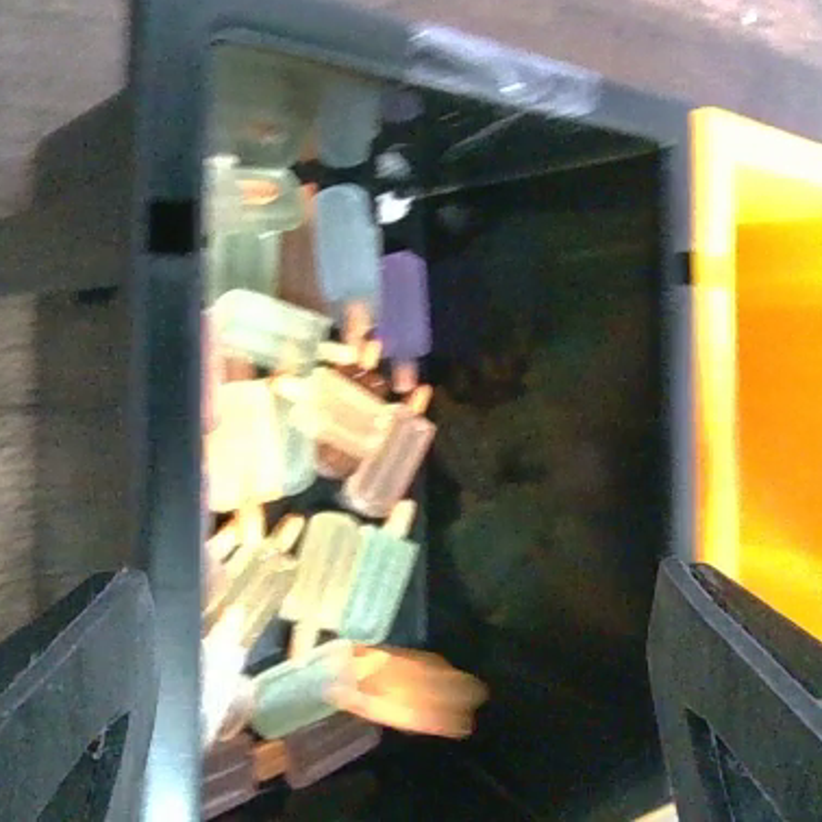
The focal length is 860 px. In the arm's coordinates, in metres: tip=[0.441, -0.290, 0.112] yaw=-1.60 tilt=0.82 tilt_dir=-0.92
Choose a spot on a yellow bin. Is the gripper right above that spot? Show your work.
Yellow bin: pixel (810, 268)
Going straight down, the gripper lands at: (89, 498)
Offset right in the image ≈ 0.201 m
Offset up in the image ≈ 0.052 m
Image right, in the arm's axes = (cos(yaw), sin(yaw)) = (cos(-1.60), sin(-1.60)) = (-0.029, -1.000)
Image up, in the arm's axes = (-sin(yaw), cos(yaw)) = (1.000, -0.029)
Move = offset right * image right + offset up * image up = 0.201 * (-0.029, -1.000) + 0.052 * (1.000, -0.029) = (0.046, -0.203) m
Goal = tip + move = (0.441, -0.290) + (0.046, -0.203) = (0.487, -0.493) m
Length of the move = sqrt(0.046^2 + (-0.203)^2) = 0.208 m
Lined up (within 0.02 m)? 0.208 >= 0.02, so no
